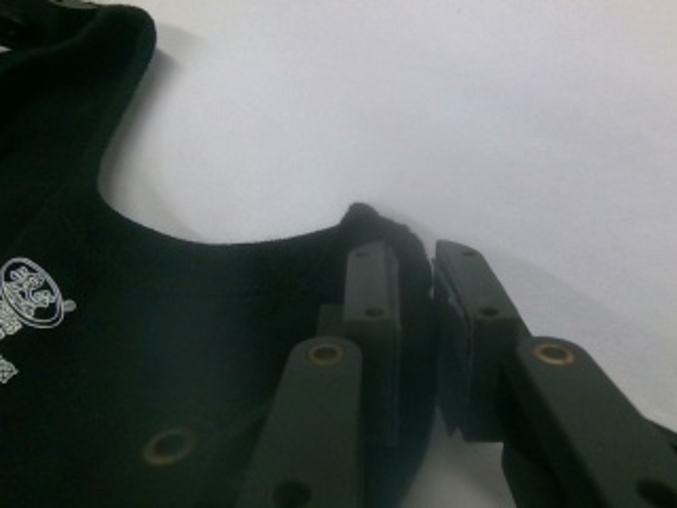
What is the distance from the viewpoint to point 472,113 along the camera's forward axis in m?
0.138

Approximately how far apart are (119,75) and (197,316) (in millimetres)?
119

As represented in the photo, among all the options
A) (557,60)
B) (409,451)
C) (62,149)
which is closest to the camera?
(409,451)

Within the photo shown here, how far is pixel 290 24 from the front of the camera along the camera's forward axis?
0.560 ft

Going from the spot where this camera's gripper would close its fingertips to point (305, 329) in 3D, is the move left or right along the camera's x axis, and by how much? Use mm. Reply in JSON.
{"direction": "left", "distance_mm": 23}

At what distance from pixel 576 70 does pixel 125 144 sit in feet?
0.482

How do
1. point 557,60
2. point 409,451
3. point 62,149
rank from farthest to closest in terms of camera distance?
point 62,149 → point 557,60 → point 409,451

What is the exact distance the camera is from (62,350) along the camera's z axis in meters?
0.104

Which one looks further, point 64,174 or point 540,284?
point 64,174

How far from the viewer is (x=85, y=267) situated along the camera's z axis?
0.377ft

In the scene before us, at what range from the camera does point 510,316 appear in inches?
2.77

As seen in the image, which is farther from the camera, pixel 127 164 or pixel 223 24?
pixel 223 24

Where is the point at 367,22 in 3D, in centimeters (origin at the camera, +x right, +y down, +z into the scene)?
(1.1, -8.4, 16.5)

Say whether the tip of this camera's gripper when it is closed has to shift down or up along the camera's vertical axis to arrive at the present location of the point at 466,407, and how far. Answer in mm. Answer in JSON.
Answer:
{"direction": "down", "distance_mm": 19}

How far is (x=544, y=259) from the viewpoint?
4.45 inches

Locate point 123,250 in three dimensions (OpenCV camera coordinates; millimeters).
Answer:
(-53, -1, 117)

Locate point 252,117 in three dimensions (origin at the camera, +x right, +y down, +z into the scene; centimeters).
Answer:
(-2.8, -4.5, 15.3)

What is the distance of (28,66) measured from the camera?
0.173 meters

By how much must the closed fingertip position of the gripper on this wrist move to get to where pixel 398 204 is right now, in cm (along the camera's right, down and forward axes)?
(0.0, -2.0, 1.5)

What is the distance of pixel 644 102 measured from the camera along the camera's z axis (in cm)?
13.0

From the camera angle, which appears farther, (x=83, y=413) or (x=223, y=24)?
(x=223, y=24)

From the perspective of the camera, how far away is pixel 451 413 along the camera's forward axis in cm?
7.9

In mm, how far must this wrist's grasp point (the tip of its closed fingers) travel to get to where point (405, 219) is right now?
18

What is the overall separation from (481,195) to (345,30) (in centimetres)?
8.4

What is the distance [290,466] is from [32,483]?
73 millimetres

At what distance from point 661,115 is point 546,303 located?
0.071 meters

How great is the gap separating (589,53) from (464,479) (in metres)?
0.133
